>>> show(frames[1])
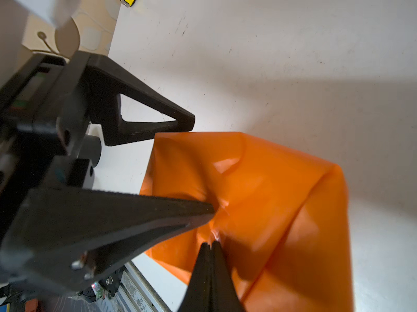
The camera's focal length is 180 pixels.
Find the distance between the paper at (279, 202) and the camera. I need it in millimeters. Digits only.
76

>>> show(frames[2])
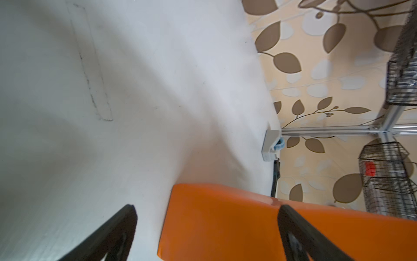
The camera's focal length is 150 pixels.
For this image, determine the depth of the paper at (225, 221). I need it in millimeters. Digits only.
138

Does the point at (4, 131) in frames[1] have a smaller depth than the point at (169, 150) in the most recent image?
yes

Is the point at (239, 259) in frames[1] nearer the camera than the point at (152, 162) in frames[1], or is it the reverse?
point at (239, 259) in frames[1]

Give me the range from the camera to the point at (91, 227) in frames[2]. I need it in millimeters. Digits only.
121

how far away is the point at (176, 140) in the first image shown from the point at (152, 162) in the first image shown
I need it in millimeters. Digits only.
23

